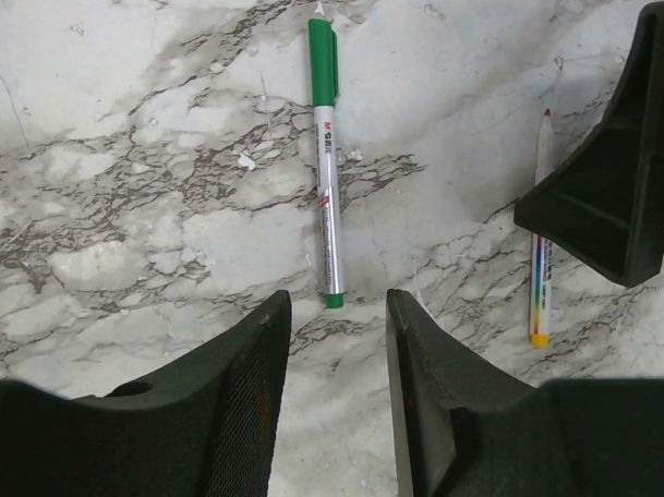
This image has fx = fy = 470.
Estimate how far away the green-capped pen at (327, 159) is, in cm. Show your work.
True size ≈ 14.1 cm
Edges: (321, 19), (334, 308)
Size in pixels = √((334 − 321)² + (308 − 19)²) = 289 px
Distance = focal length × true size / size in pixels = 470 × 14.1 / 289 = 22.9 cm
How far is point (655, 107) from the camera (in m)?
0.156
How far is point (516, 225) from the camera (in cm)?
26.7
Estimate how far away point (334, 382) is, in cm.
24.6
